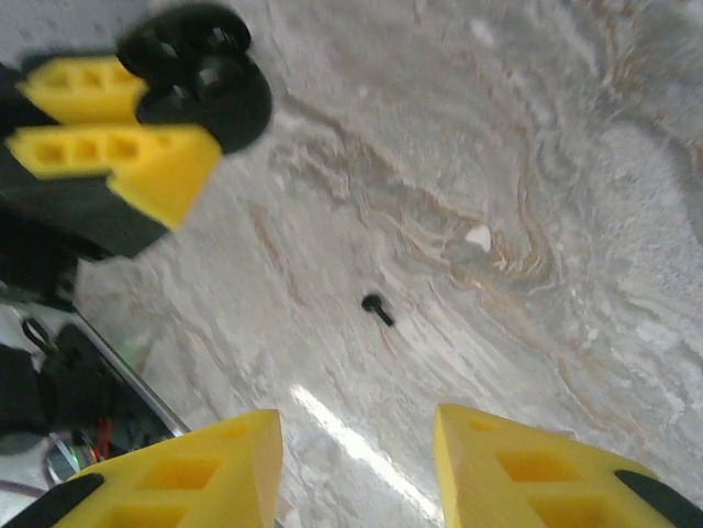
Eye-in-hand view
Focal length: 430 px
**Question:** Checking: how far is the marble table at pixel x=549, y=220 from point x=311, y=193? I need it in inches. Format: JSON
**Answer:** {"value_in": 8.2}

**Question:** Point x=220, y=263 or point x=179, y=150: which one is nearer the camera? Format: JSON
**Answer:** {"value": "point x=179, y=150"}

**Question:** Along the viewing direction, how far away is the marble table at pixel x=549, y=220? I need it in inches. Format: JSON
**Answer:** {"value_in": 12.5}

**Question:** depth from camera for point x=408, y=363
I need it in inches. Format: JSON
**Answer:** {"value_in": 13.5}

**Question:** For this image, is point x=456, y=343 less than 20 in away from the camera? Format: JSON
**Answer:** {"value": true}

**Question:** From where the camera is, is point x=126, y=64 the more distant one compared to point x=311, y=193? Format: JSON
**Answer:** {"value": false}

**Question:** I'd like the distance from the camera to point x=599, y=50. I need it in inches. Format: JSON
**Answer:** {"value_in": 12.8}

